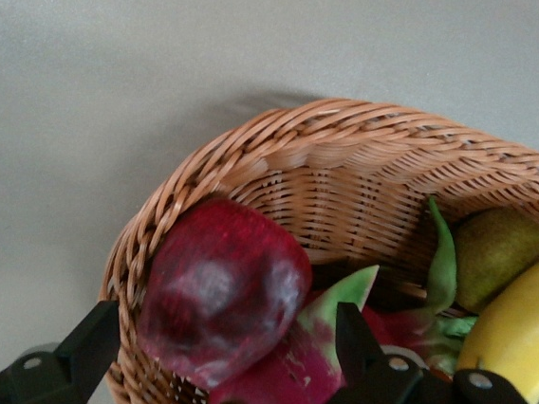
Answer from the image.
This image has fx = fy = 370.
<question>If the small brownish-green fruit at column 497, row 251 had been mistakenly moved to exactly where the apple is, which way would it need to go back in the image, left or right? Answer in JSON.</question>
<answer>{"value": "right"}</answer>
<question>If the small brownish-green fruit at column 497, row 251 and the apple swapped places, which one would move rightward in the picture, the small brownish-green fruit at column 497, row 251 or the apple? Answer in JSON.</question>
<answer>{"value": "the apple"}</answer>
